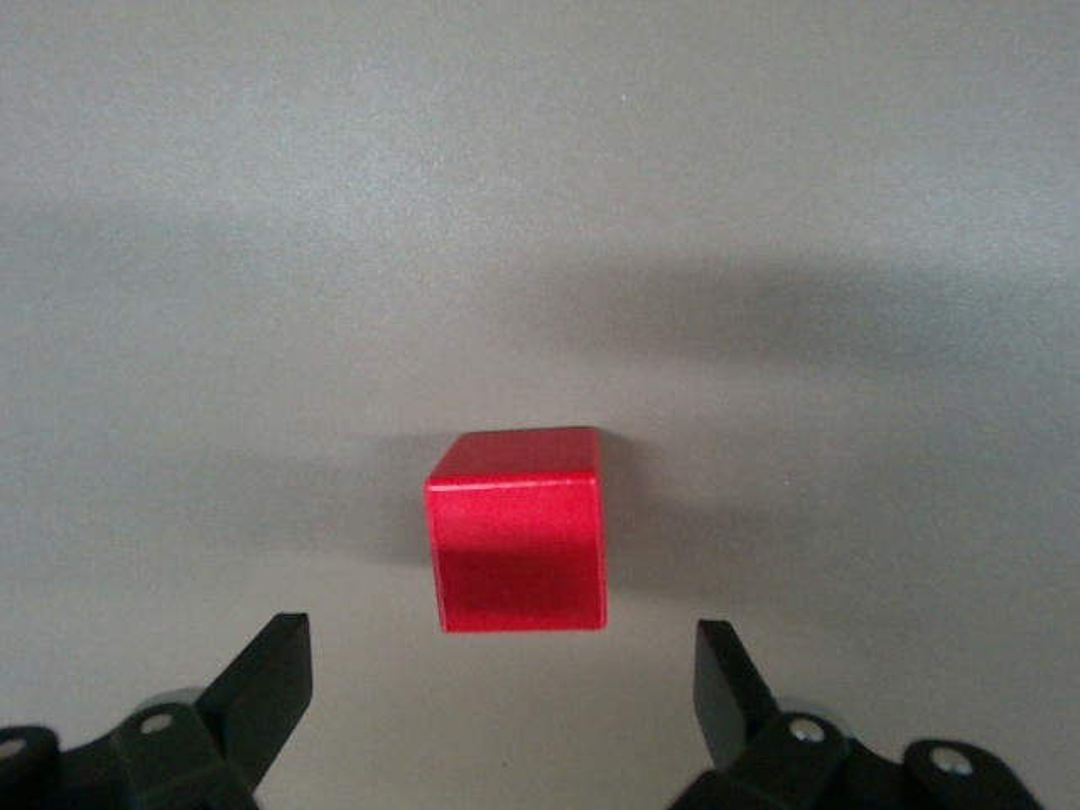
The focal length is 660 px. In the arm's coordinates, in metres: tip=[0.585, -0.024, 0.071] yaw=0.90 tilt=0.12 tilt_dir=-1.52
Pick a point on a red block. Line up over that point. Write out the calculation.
Red block: pixel (515, 518)
Going straight down, the gripper lands at: (519, 603)
Offset right in the image ≈ -0.001 m
Offset up in the image ≈ 0.026 m
Image right, in the arm's axes = (cos(yaw), sin(yaw)) = (cos(0.90), sin(0.90)) = (0.622, 0.783)
Image up, in the arm's axes = (-sin(yaw), cos(yaw)) = (-0.783, 0.622)
Move = offset right × image right + offset up × image up = -0.001 × (0.622, 0.783) + 0.026 × (-0.783, 0.622) = (-0.021, 0.015) m
New position = tip + move = (0.585, -0.024) + (-0.021, 0.015) = (0.564, -0.009) m
Distance to move = √((-0.021)² + 0.015²) = 0.026 m
Lined up to begin with (within 0.02 m)? 0.026 ≥ 0.02, so no
